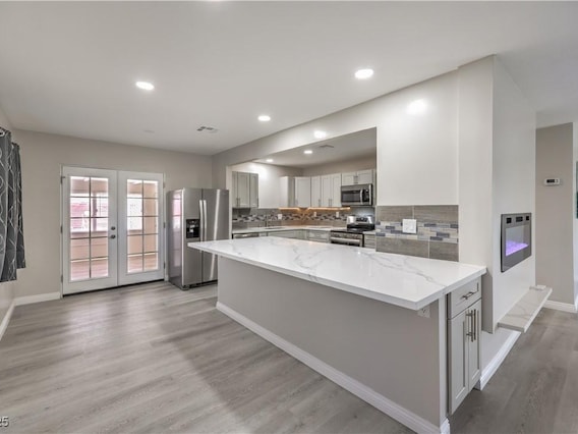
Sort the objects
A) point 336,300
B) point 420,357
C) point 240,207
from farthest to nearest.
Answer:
point 240,207, point 336,300, point 420,357

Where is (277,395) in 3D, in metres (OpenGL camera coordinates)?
(-0.09, -1.30, -2.07)

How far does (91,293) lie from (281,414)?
4.03m

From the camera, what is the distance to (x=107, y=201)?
4.65 m

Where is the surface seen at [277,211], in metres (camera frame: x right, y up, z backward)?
(-0.30, 0.14, -6.90)

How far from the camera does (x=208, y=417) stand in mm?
1849

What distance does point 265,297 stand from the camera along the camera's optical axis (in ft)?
9.76

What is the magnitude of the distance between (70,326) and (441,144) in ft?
14.1

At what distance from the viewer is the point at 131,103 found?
9.69 feet

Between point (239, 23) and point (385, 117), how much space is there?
1.66 m

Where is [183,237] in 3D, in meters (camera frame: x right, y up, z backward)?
(-1.81, -0.36, -4.80)

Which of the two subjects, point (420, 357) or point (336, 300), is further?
point (336, 300)

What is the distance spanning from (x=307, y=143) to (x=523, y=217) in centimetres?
237

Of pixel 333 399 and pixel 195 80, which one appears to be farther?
pixel 195 80

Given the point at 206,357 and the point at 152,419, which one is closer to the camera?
the point at 152,419

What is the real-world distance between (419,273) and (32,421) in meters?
2.69

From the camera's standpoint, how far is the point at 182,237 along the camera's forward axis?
4809mm

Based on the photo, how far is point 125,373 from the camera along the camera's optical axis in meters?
2.31

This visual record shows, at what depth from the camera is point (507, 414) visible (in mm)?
1962

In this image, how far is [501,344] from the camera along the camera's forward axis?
2.64 meters

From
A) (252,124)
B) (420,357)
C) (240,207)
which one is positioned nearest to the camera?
(420,357)

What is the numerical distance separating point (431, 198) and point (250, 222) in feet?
14.5

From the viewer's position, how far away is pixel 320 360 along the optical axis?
239 centimetres
